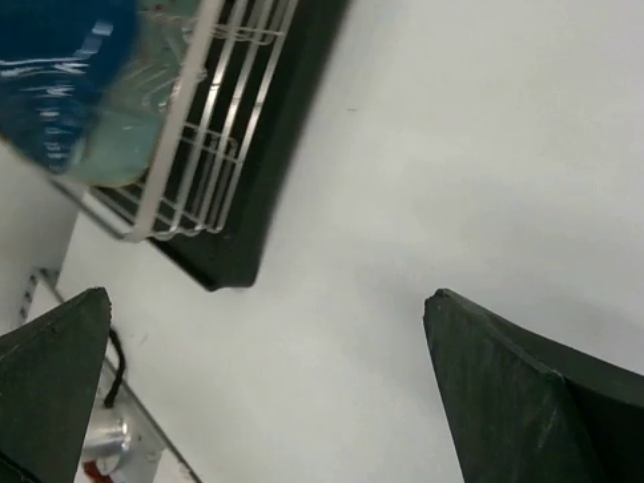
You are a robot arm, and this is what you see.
Q: Tell me whether the pale mint-green plate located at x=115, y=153 sits left of the fingers. (yes/no)
A: Yes
Q: Approach-axis distance from fingertips to the blue dish located at x=35, y=43, please.
A: ~0.245m
Q: How far forward is the pale mint-green plate, measured from the fingertips along where the gripper points?
A: ~0.307m
Q: Should you shift left or right to be lined up with the blue dish located at x=35, y=43?
A: Left
